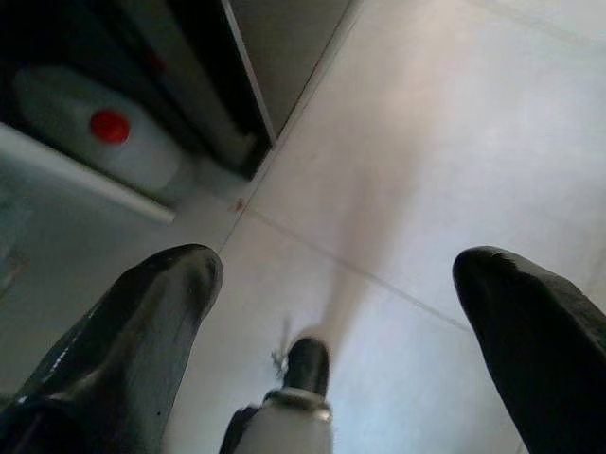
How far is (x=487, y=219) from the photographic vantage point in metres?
0.642

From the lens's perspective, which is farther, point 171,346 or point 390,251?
point 390,251

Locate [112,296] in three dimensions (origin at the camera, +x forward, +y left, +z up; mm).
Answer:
(67, 34, -13)

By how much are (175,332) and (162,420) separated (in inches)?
0.66

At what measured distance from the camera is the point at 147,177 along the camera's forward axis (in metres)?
0.580

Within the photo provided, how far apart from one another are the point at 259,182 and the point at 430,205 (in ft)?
0.990

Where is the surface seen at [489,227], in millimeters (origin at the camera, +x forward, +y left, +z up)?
(640, -312, -8)

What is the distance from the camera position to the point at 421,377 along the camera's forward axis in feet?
1.991

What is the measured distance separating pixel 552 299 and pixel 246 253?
0.622 metres

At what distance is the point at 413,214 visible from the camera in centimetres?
65.3

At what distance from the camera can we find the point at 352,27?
74.2cm

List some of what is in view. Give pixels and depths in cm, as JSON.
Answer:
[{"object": "red cap", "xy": [105, 128], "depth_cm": 48.6}]

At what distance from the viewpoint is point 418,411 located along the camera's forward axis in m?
0.599

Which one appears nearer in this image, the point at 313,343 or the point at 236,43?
the point at 236,43

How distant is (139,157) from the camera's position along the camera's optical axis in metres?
0.551

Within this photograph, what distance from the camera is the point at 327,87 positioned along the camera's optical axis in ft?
2.356

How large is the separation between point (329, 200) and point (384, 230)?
10.9 centimetres

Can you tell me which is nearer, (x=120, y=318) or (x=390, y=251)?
(x=120, y=318)
